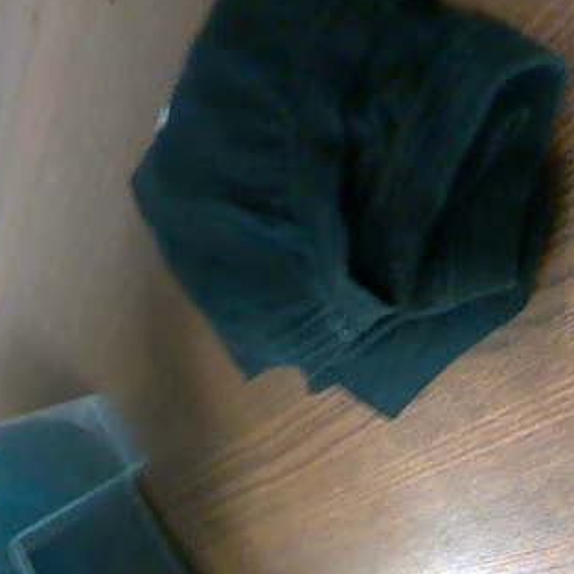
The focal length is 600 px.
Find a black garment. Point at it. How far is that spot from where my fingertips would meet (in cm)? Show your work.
Where the fingertips would meet: pixel (263, 509), depth ≈ 9.5 cm
Black garment: pixel (341, 197), depth ≈ 18.9 cm
Ahead = object depth − fingertip depth = 18.9 − 9.5 = 9.4 cm
Right of the fingertips ≈ 2.4 cm
Down from the fingertips ≈ -6.4 cm
Distance = √(ahead² + right² + down²) = √(9.4² + 2.4² + (-6.4)²) = 11.6 cm
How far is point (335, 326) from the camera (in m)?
0.207
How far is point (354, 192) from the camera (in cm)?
18.7
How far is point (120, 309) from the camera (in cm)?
39.3
